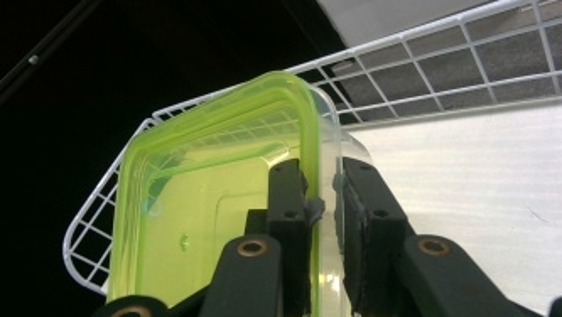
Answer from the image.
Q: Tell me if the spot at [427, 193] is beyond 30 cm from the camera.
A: No.
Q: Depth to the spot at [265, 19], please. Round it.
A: 129 cm.
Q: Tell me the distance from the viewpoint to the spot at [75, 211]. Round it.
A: 108 cm.
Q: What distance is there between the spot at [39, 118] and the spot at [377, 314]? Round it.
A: 116 cm.
